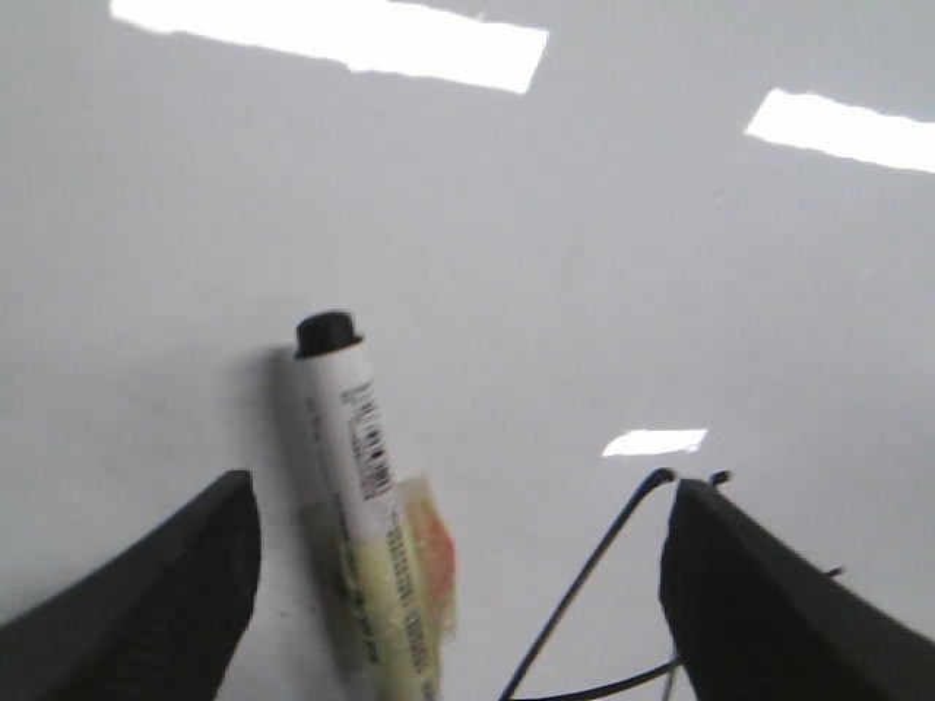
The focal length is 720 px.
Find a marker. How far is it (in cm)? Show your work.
Pixel: (384, 577)
Edge pixels: (336, 518), (403, 500)
Span in the image = √((403 - 336)² + (518 - 500)²) = 69 px
Physical span ≈ 1.6 cm
Depth = focal length × physical span / span in the image = 720 × 1.6 / 69 = 16.7 cm
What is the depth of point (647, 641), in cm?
23.6
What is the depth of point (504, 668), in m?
0.211
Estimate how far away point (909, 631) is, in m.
0.077
